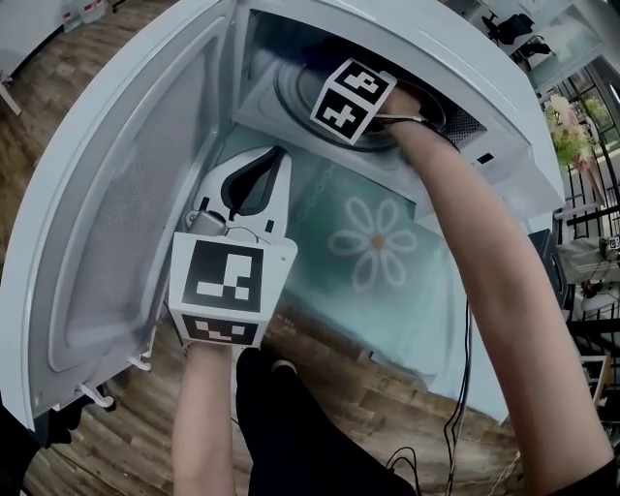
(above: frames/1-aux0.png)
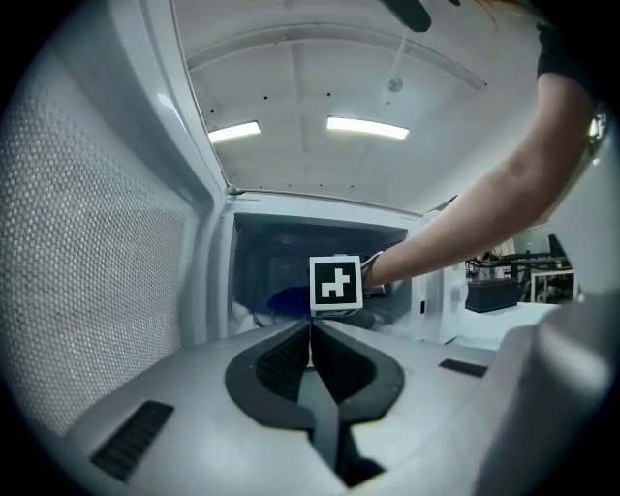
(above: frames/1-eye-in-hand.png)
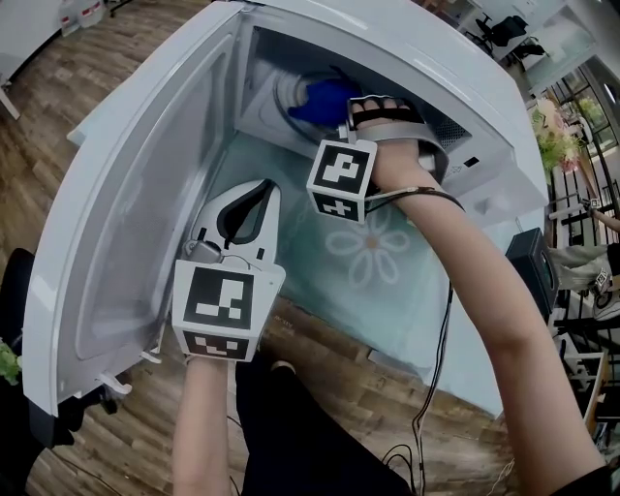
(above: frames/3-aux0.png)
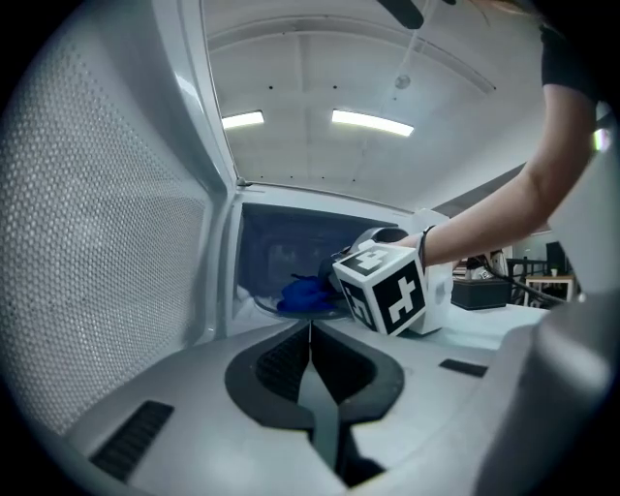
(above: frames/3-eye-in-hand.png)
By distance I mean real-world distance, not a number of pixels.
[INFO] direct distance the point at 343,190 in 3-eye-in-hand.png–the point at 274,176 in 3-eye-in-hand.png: 266 cm
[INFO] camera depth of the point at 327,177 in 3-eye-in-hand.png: 476 cm
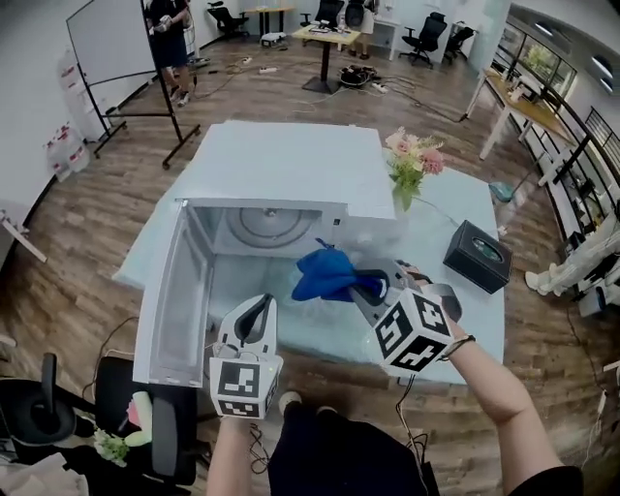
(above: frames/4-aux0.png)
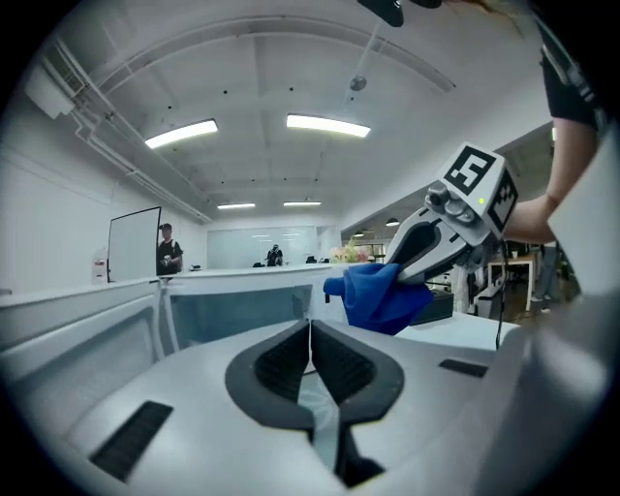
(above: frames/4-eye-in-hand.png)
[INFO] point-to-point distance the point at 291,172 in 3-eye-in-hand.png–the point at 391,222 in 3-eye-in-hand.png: 509 cm
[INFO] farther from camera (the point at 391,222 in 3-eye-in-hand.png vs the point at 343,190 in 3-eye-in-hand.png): The point at 343,190 in 3-eye-in-hand.png
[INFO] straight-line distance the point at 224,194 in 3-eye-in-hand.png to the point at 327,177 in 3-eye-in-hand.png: 524 cm
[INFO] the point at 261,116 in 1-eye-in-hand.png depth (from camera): 226 cm
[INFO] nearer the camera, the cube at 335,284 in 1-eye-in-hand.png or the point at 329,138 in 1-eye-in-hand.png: The cube at 335,284 in 1-eye-in-hand.png
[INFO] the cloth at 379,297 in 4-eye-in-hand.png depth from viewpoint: 15 cm
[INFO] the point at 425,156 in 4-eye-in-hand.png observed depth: 211 cm
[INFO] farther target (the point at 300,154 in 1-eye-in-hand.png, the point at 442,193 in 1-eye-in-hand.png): The point at 300,154 in 1-eye-in-hand.png
